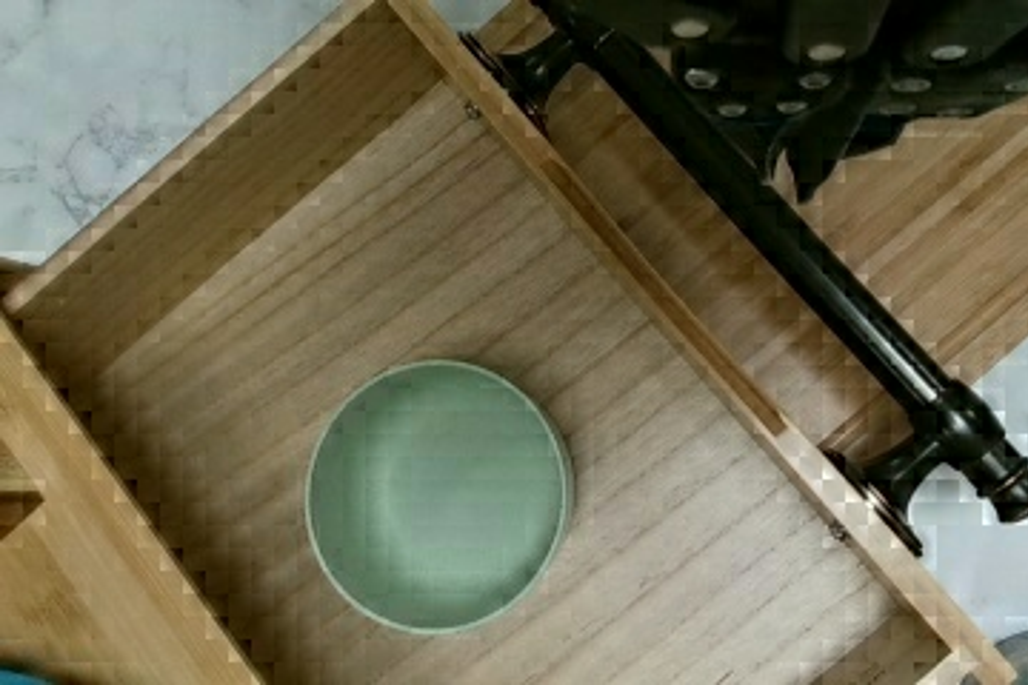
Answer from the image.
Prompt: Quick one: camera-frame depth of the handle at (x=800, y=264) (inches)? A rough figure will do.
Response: About 14 inches from the camera.

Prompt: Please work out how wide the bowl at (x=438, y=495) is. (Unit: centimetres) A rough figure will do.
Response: Around 12 centimetres, I'd say.

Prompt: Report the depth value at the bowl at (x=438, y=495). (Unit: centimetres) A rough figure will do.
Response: About 42 centimetres.

